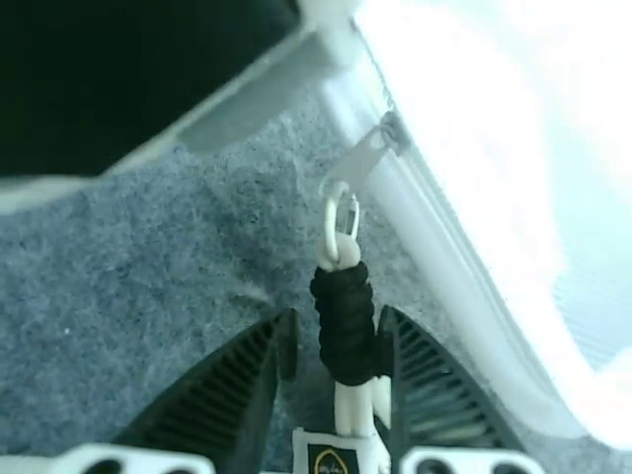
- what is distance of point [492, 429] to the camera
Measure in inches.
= 3.2
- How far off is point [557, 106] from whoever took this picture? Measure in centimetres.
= 18.2
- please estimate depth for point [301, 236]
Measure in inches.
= 6.0
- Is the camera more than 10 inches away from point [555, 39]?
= No
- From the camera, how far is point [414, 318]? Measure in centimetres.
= 15.3
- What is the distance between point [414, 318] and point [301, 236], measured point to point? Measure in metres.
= 0.048
